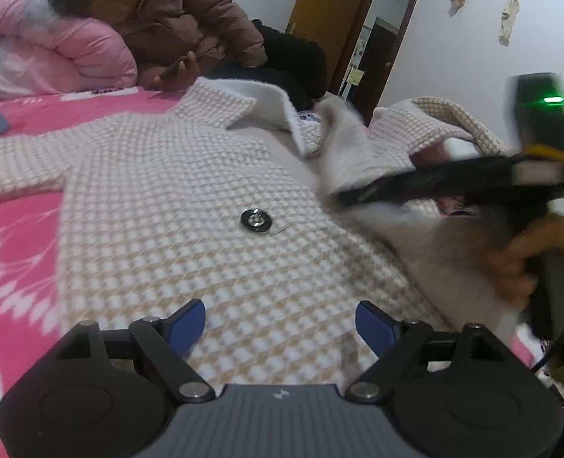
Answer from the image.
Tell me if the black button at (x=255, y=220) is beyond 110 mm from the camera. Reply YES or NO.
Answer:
YES
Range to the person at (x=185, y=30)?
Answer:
Estimated at 631 mm.
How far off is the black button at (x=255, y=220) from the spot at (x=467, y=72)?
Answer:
Roughly 1702 mm.
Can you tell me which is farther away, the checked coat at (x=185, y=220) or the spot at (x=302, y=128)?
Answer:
It's the spot at (x=302, y=128).
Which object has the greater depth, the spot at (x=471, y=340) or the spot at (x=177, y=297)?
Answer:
The spot at (x=177, y=297), by depth.
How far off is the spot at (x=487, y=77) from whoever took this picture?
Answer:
Somewhere near 1108 mm.
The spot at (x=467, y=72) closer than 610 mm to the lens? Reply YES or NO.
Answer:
NO
